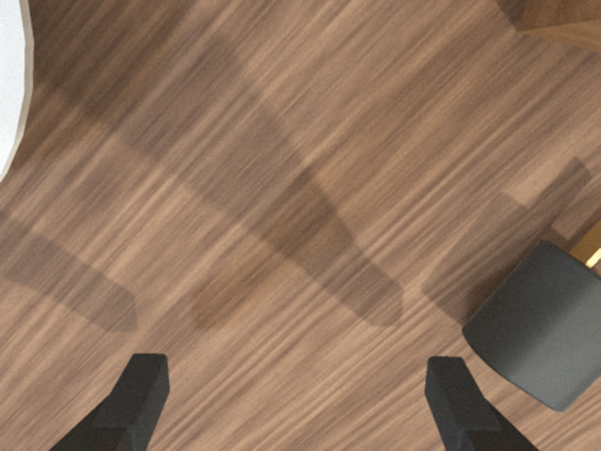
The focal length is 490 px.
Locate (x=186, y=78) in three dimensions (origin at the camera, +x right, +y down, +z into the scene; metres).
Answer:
(-0.023, -0.030, 0.101)

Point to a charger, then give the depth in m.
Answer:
[545,323], 0.100 m

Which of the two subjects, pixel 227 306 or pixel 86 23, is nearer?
pixel 86 23

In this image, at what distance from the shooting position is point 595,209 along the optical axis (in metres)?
0.112

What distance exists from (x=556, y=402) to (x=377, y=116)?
7.3 cm

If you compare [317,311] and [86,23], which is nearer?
[86,23]

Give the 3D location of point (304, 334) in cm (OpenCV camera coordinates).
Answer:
(0.1, 2.7, 12.0)

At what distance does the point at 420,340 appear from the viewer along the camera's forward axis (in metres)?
0.121

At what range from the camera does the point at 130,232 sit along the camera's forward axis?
11.1 centimetres

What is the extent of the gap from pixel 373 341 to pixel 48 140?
87 millimetres

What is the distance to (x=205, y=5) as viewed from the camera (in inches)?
3.80

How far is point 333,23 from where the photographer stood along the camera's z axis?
0.323 feet

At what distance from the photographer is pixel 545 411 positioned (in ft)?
0.424

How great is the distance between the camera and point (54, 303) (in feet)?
0.378

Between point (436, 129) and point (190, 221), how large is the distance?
5.8 centimetres

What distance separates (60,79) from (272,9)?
0.046 m

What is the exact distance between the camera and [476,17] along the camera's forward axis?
9.9cm
